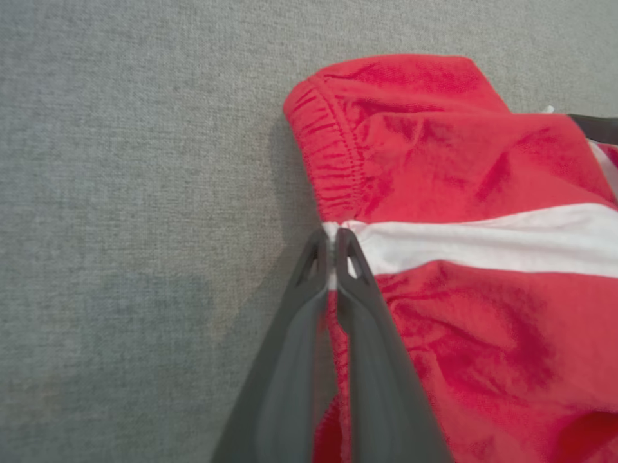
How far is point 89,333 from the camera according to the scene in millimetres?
107

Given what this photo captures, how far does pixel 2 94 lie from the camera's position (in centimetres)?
10.5

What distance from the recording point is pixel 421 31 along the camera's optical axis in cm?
17.0

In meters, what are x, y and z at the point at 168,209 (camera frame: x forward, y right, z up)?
(0.117, -0.052, 0.008)

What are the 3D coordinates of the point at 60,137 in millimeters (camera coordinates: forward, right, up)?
(109, -87, 33)

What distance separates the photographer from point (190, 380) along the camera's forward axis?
115mm

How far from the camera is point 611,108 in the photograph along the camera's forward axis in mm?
227

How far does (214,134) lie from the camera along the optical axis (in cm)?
12.6

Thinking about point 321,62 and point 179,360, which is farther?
point 321,62

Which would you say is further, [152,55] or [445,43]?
[445,43]

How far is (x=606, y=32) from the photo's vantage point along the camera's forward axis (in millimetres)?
254

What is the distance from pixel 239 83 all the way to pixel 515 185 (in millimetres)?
125

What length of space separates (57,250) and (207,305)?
0.172 ft

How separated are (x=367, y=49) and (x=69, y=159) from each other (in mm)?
140

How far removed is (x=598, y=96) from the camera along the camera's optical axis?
22.3cm

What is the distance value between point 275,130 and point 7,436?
0.460 feet

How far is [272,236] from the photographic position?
12.8 cm

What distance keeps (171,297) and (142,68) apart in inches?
3.48

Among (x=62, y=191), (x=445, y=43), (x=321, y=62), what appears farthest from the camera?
(x=445, y=43)

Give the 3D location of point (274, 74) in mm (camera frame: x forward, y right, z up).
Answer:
(137, -15, 70)

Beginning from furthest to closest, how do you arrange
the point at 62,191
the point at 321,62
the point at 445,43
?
the point at 445,43, the point at 321,62, the point at 62,191

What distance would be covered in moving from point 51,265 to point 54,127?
48 millimetres
